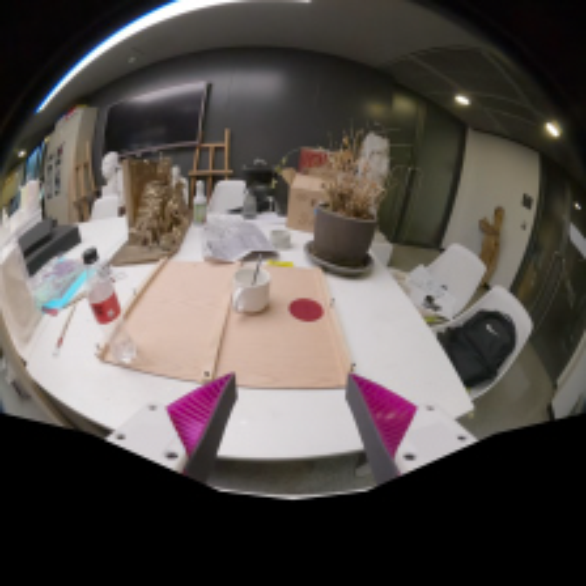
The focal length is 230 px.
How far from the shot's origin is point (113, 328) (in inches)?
12.09

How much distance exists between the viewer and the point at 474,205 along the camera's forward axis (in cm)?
268.4

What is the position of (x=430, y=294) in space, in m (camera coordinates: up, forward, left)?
(-0.016, 1.261, -0.858)

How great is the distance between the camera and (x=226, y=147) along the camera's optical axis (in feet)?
6.903

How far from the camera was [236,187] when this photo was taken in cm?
181.9

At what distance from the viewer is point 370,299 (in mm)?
679

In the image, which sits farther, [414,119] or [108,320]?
[414,119]

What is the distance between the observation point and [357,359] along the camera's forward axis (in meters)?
0.478

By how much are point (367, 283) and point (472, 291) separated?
0.891 meters

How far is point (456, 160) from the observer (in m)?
2.576

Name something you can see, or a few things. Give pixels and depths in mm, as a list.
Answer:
- bottle (108, 312): 289 mm
- white table (393, 336): 552 mm

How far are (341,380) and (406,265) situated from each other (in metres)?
2.816

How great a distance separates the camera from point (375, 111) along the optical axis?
203.7 centimetres

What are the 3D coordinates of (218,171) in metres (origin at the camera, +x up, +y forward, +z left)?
(1.361, 2.225, 0.858)

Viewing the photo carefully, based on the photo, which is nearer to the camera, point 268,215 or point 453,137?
point 268,215

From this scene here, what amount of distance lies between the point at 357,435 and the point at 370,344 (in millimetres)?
243

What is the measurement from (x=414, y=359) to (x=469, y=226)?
3846mm

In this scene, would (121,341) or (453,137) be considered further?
(453,137)
